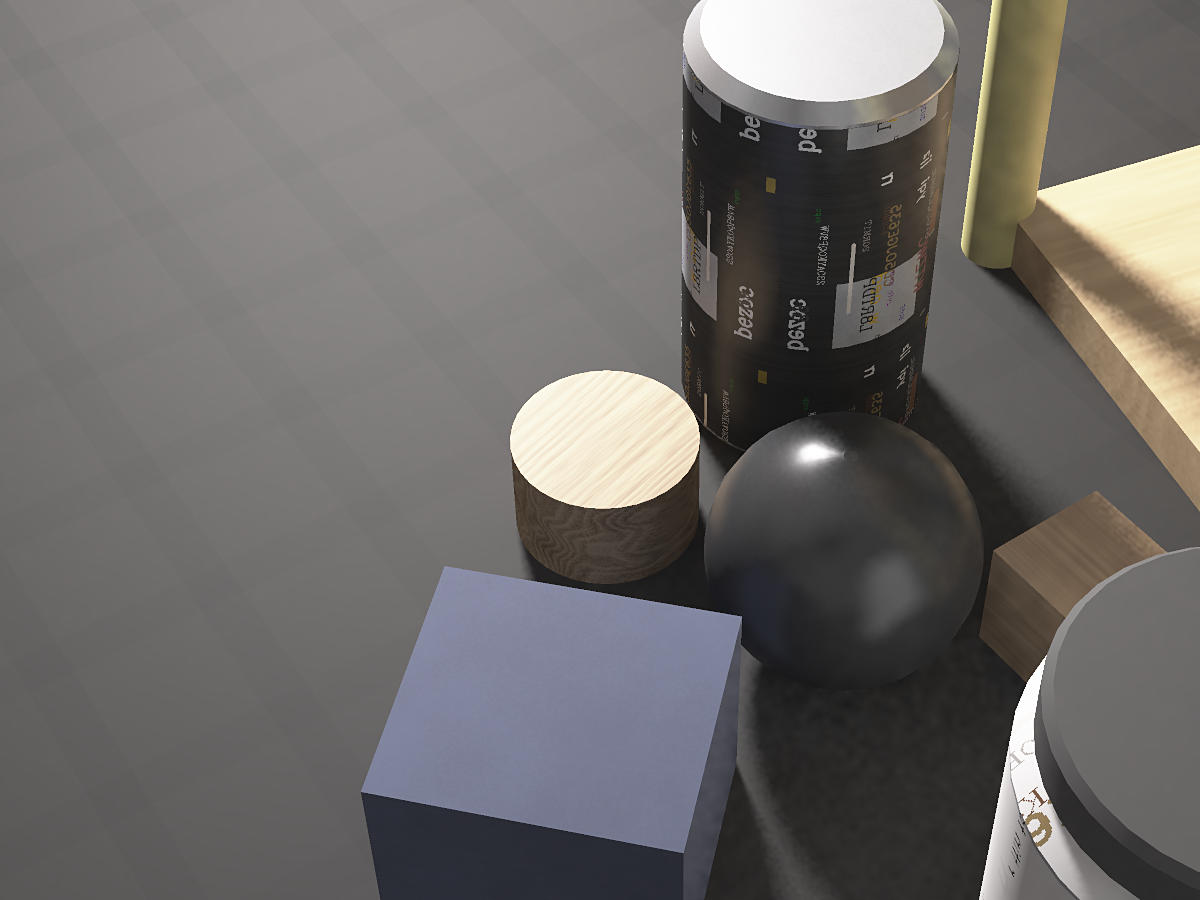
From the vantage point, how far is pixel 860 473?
0.499 meters

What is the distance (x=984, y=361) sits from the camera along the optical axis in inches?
24.26

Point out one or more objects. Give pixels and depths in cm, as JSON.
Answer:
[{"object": "cylinder", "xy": [606, 476], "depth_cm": 55.0}, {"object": "can", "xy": [810, 206], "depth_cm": 52.0}]

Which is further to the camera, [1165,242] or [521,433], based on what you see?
[1165,242]

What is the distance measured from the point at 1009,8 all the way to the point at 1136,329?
0.094m

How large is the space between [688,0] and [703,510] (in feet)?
0.750

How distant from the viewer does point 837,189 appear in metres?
0.516

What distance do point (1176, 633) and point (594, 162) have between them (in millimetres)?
324

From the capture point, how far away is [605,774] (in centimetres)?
45.7

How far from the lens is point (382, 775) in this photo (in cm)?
45.8

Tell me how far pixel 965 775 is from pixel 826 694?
4.0cm

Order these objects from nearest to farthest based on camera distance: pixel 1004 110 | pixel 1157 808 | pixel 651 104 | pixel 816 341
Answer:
pixel 1157 808 → pixel 816 341 → pixel 1004 110 → pixel 651 104

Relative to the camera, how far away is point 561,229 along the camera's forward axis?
25.93 inches

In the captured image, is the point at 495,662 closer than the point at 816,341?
Yes

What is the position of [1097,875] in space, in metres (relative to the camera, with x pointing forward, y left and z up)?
(0.384, -0.087, -0.075)

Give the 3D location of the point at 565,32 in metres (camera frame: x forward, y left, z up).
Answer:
(0.726, 0.011, 0.138)

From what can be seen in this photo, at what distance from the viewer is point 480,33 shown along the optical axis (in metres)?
0.727

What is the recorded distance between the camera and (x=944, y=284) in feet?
2.094
